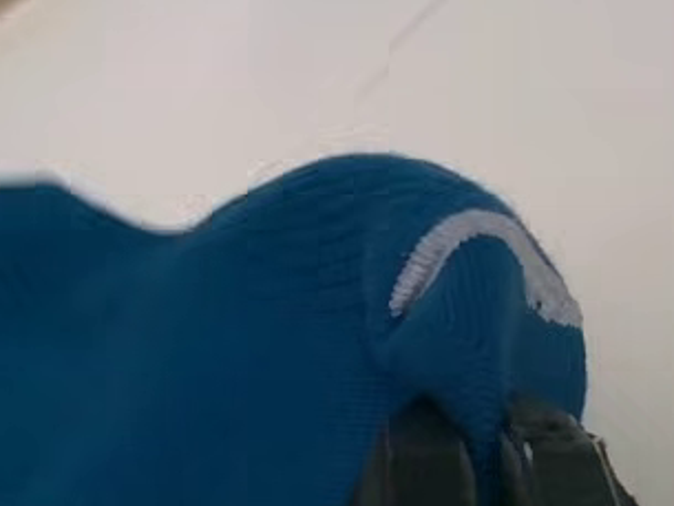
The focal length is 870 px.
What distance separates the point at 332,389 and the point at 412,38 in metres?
0.162

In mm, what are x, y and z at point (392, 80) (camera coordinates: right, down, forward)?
(15, -46, 239)

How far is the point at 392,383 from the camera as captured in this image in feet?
0.315

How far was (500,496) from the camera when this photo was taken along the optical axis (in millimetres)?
74

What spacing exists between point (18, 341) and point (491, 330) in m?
0.128

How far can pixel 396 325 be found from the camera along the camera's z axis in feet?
0.303

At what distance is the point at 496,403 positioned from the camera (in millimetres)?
82

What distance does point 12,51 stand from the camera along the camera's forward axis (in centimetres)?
32.9

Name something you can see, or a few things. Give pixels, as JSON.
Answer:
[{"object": "blue sock", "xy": [158, 370]}]

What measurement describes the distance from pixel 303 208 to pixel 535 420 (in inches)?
2.06

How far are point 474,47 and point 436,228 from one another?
0.158 m

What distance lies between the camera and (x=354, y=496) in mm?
71

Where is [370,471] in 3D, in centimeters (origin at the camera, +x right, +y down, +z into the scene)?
(0.3, 1.8, 7.3)

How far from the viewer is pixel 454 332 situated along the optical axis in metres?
0.087

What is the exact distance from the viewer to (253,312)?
0.412 feet
